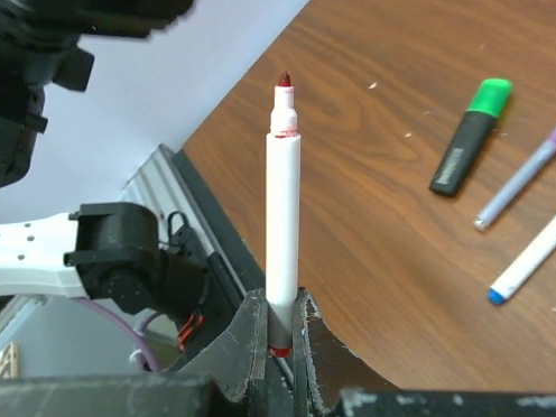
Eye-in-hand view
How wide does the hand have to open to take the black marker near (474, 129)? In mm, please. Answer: Approximately 25 mm.
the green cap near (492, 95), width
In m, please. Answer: Approximately 0.025 m.
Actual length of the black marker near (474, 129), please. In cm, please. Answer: Approximately 10.6 cm.
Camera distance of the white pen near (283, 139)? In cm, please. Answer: Approximately 11.2 cm.
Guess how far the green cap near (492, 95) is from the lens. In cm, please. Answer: Approximately 35.5 cm.
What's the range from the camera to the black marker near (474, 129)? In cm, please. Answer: Approximately 35.5 cm.
